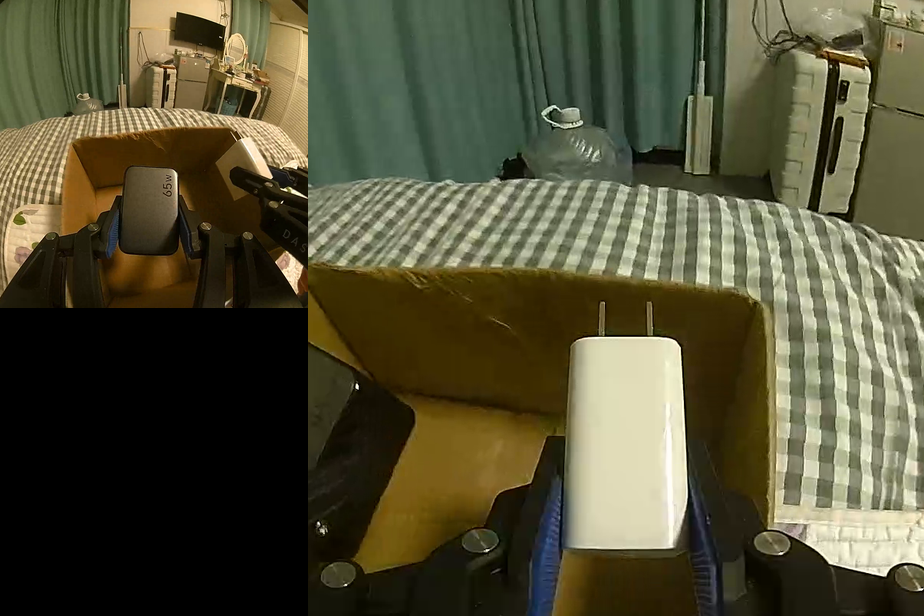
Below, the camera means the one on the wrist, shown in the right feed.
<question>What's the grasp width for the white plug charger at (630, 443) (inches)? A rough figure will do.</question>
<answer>1</answer>
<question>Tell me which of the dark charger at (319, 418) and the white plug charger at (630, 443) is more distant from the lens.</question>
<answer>dark charger</answer>
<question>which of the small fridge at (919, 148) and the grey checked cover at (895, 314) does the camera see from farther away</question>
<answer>small fridge</answer>
